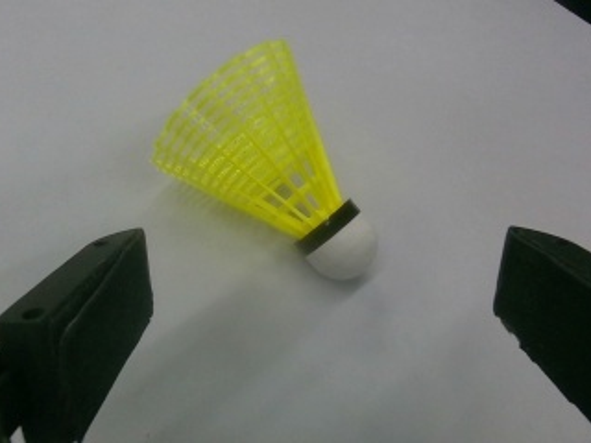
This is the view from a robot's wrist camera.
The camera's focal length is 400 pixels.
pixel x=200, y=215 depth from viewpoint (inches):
6
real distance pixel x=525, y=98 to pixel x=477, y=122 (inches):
2
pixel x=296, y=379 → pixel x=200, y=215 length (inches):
3
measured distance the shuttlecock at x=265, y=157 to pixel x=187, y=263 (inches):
2
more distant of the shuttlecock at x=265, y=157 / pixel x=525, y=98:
pixel x=525, y=98
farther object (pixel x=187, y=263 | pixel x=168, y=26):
pixel x=168, y=26
